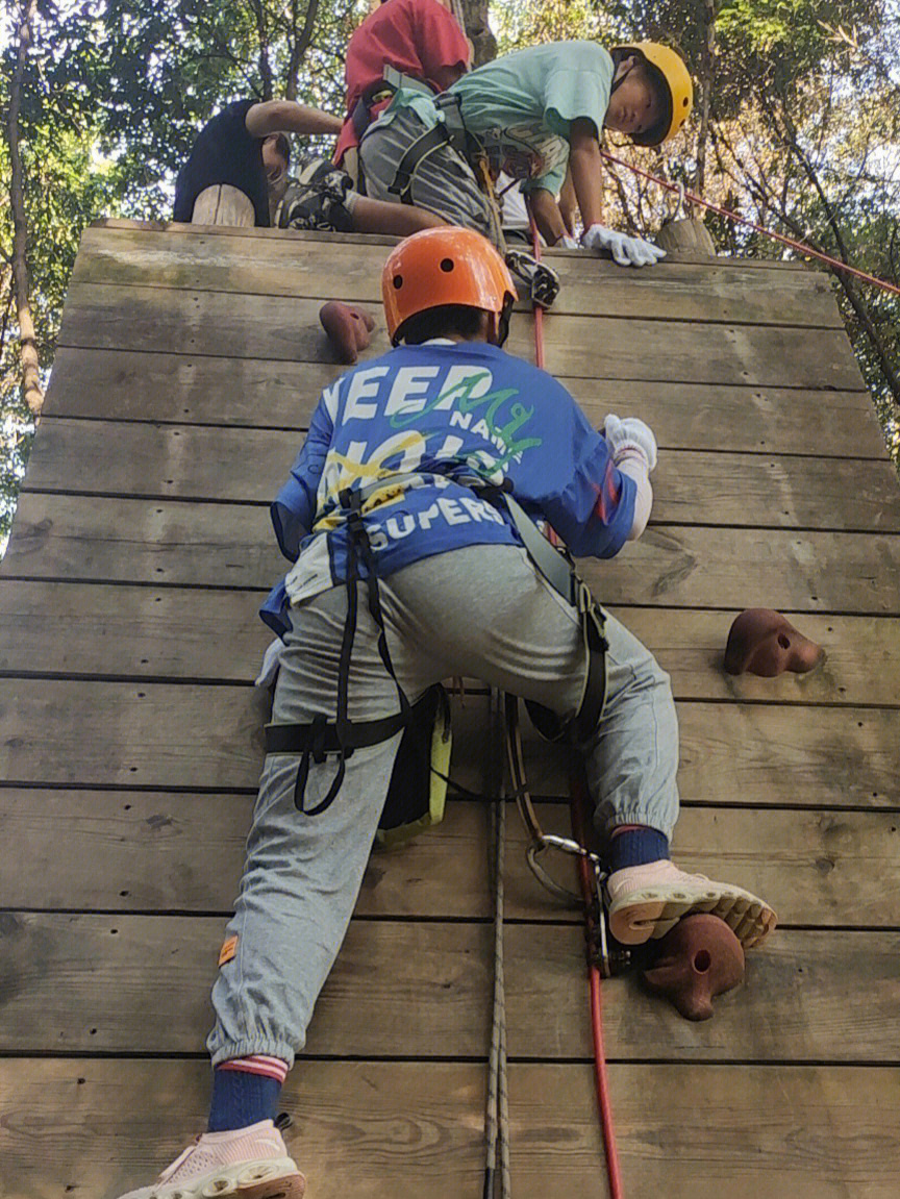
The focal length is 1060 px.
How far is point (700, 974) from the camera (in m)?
1.816
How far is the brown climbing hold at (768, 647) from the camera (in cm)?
236.7
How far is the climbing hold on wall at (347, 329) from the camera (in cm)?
304.1
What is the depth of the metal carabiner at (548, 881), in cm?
199.7
